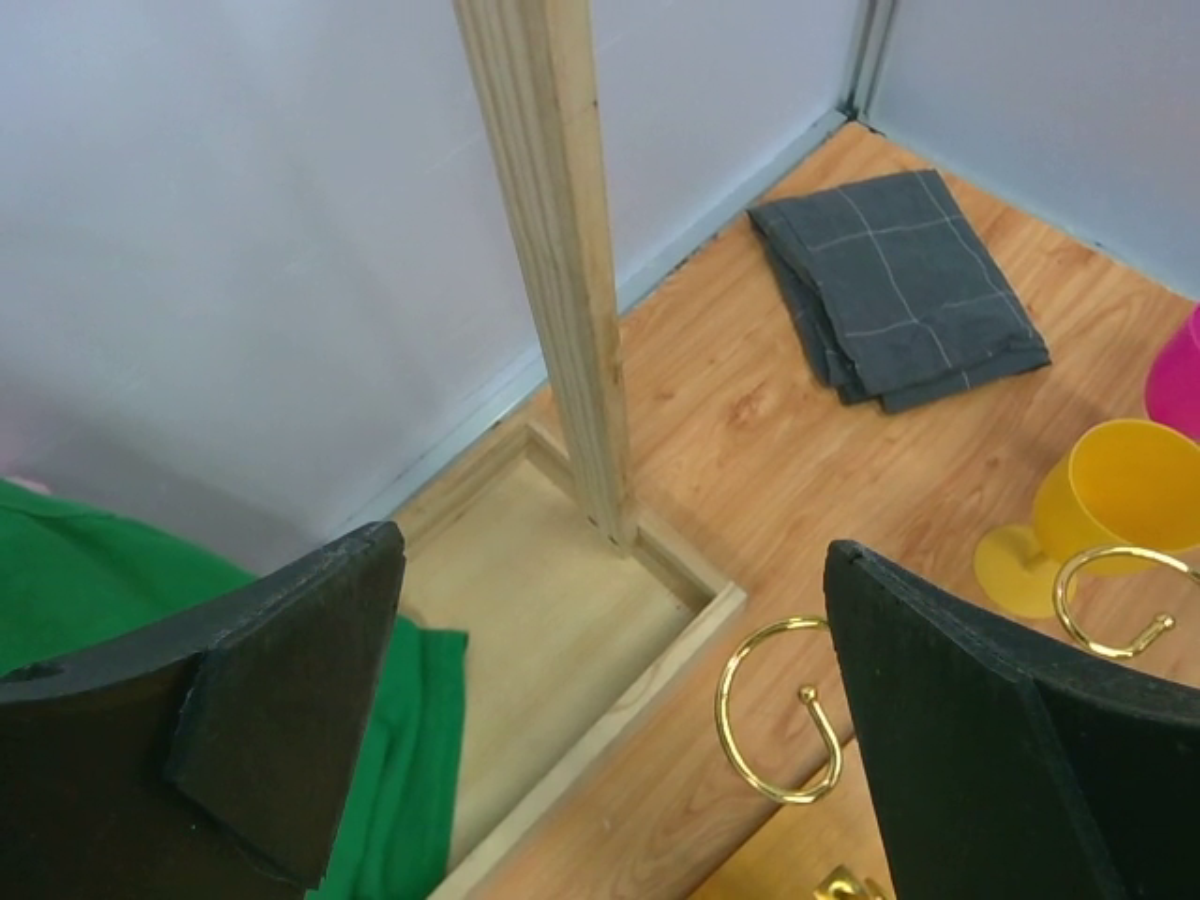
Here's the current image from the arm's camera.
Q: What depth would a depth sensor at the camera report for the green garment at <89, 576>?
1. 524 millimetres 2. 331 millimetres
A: 2. 331 millimetres
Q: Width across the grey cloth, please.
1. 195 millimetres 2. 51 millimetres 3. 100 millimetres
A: 1. 195 millimetres
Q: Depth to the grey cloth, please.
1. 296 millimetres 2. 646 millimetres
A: 2. 646 millimetres
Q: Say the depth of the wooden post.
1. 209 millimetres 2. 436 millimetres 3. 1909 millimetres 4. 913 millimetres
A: 1. 209 millimetres
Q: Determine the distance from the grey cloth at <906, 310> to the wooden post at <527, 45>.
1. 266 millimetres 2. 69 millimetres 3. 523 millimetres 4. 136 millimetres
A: 3. 523 millimetres
